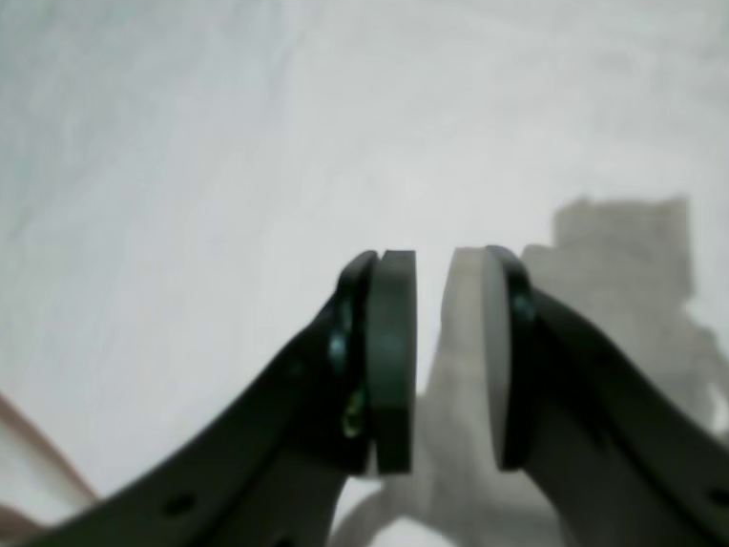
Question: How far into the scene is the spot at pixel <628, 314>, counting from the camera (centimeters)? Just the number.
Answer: 16.6

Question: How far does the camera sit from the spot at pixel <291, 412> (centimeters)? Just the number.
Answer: 7.3

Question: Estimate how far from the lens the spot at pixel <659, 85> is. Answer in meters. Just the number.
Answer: 0.178

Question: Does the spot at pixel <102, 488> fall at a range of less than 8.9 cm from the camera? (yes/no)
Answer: No

